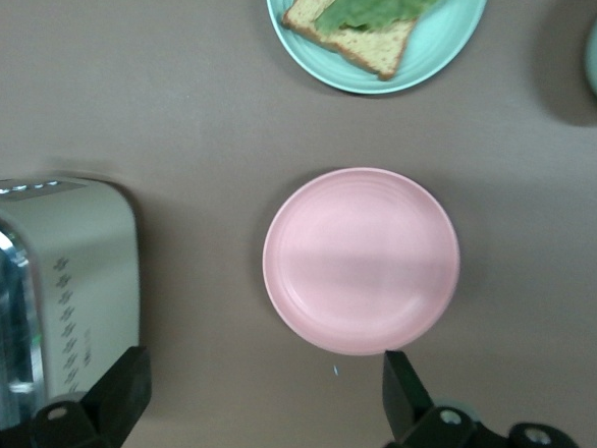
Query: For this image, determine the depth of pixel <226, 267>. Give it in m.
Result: 0.435 meters
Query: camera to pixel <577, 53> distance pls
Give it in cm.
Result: 37.9 centimeters
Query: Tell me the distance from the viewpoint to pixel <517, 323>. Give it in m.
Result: 0.436 meters
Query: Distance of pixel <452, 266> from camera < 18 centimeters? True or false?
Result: false
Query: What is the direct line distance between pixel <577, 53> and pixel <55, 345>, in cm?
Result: 52.1 centimeters
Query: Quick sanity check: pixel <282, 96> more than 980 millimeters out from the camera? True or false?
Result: false
